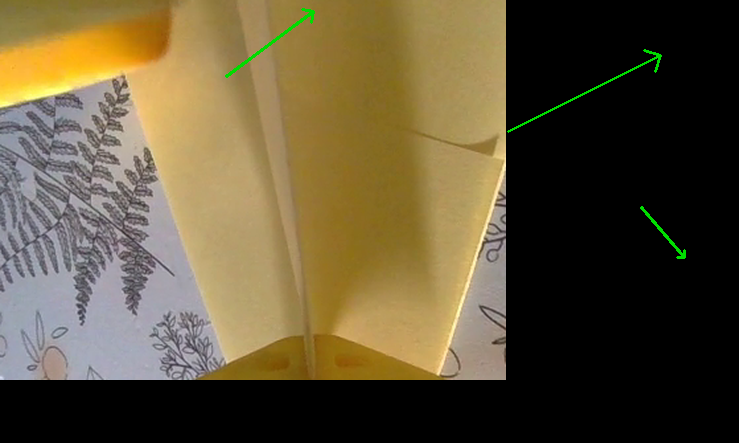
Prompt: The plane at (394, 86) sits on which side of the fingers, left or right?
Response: Right

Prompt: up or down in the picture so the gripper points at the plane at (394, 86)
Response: Up

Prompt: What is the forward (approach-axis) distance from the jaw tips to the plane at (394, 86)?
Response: 0.022 metres

